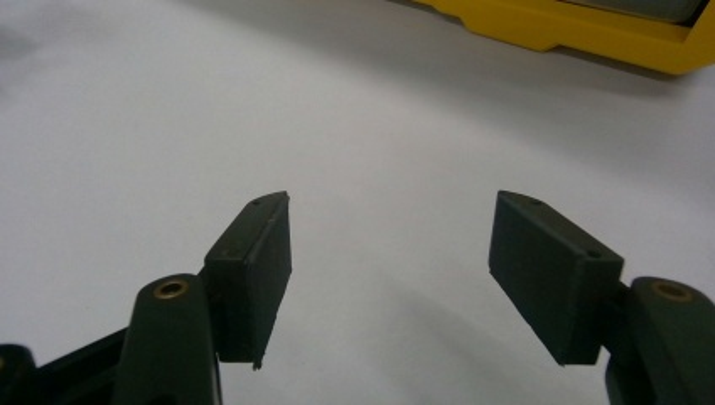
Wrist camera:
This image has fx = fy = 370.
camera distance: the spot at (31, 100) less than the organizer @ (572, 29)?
No.
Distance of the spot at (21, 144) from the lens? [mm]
About 247 mm.
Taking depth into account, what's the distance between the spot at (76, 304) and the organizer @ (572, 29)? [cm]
About 28.9 cm.
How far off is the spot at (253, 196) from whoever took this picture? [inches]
About 7.4 in.
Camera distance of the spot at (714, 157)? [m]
About 0.165 m.
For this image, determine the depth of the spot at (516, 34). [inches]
About 8.7 in.
